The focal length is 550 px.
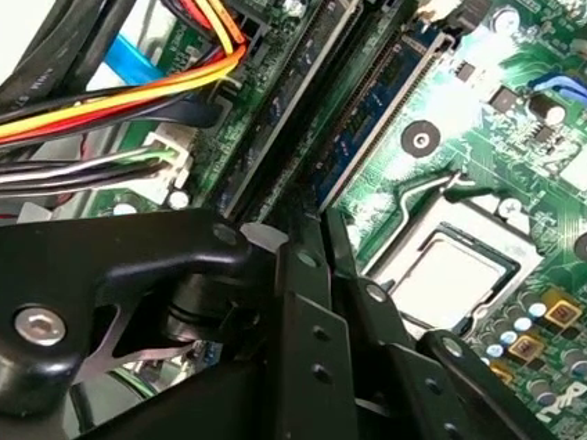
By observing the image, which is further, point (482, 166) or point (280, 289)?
point (482, 166)

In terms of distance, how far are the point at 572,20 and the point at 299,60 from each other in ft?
0.25

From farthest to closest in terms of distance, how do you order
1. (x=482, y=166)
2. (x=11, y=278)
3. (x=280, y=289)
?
(x=482, y=166) → (x=280, y=289) → (x=11, y=278)

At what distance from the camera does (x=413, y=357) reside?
10.2 centimetres

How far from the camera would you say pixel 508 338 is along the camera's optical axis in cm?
20.3

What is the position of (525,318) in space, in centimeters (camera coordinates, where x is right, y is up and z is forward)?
(8.4, -3.6, 20.0)

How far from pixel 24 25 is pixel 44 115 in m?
0.08

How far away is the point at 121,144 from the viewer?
0.537ft

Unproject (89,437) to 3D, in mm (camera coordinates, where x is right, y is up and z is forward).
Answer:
(-25, -27, 64)

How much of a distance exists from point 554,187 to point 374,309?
0.10 m

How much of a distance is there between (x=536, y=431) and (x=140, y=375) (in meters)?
0.16

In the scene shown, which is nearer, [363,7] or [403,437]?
[403,437]

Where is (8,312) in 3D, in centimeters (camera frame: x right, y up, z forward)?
(-3.8, -1.2, 7.0)

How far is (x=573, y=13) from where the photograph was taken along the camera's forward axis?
15.8 centimetres

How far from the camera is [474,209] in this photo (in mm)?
181

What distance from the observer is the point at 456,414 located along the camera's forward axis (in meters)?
0.09

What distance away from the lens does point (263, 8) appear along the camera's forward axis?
0.15 meters

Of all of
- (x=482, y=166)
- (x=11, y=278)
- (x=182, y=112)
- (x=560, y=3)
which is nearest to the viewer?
(x=11, y=278)

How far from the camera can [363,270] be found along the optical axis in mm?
191

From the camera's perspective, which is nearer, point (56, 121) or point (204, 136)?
point (56, 121)

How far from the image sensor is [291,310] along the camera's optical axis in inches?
3.84

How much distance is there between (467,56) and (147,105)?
0.308 ft

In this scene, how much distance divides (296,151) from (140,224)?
0.07 meters
